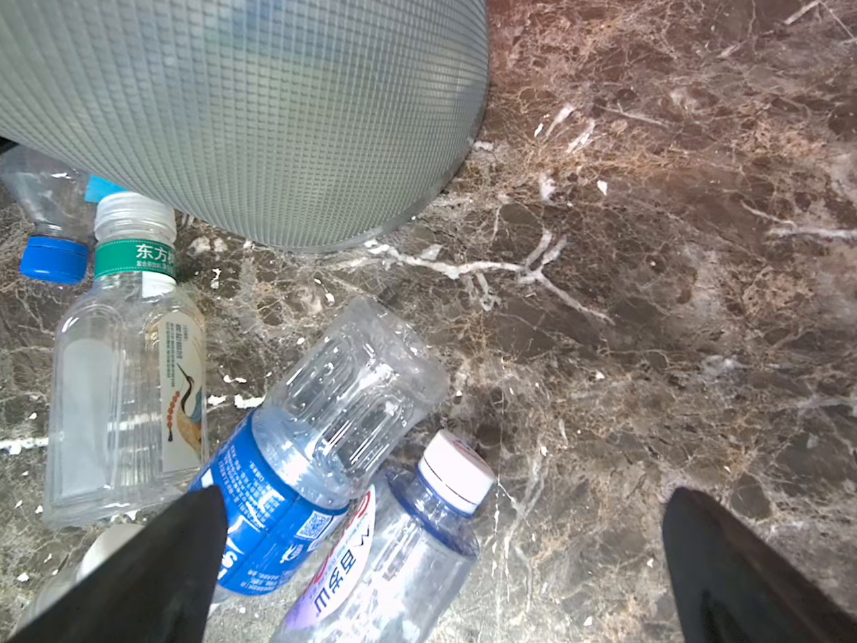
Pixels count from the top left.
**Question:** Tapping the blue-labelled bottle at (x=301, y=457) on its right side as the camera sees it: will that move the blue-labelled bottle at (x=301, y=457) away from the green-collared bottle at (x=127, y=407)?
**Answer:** no

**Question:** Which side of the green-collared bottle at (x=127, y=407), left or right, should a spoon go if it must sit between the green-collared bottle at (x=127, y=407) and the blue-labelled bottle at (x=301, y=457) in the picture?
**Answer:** right

